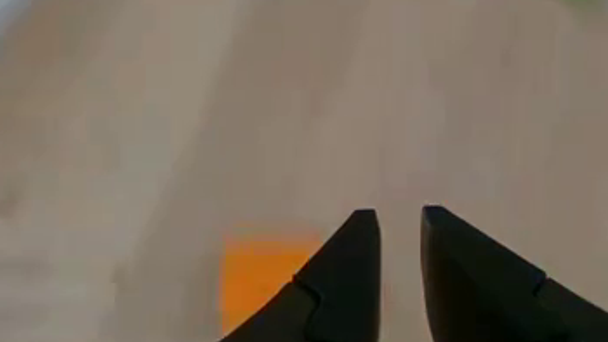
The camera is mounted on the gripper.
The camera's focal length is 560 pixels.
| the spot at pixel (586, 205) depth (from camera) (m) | 0.23 |
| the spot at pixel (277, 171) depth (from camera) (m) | 0.23 |
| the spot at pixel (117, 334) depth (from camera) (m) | 0.21 |
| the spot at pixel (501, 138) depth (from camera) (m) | 0.23 |
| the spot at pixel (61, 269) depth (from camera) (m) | 0.22 |
